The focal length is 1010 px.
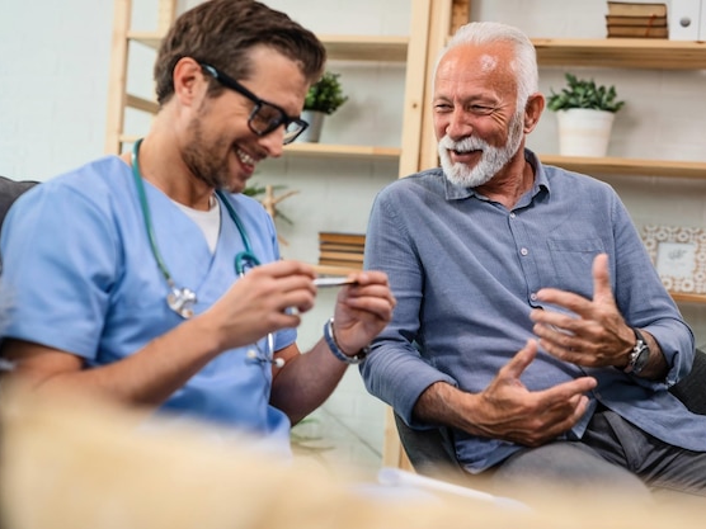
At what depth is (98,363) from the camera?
4.46 feet

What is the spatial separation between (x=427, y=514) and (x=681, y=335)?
1693mm

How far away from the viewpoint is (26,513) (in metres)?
0.53

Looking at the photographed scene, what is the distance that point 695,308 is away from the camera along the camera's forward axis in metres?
3.88

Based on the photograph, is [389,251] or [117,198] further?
[389,251]

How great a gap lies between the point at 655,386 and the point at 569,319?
11.6 inches

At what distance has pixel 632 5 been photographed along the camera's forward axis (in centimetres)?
370

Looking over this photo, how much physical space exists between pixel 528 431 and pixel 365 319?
47 cm

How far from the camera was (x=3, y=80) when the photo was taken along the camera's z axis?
15.4ft

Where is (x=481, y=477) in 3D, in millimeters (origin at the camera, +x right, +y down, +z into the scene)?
(243, 402, 1904)

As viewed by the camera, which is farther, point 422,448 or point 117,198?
point 422,448

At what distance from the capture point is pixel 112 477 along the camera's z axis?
50cm

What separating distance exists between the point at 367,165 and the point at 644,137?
1.12m

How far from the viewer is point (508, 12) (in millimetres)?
4069

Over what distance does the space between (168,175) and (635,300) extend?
3.62 ft

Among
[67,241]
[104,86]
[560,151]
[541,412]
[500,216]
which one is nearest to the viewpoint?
[67,241]

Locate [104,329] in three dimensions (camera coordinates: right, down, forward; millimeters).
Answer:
(-333, 87, 1354)

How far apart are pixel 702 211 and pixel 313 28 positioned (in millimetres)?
1769

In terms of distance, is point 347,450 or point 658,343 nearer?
point 658,343

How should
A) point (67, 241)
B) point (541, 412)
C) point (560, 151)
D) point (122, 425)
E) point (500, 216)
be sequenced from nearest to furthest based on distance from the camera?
point (122, 425) < point (67, 241) < point (541, 412) < point (500, 216) < point (560, 151)

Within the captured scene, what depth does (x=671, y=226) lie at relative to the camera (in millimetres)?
3782

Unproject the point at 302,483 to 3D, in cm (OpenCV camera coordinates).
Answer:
(-2, 11, 48)

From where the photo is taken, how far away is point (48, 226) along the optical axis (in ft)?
4.21
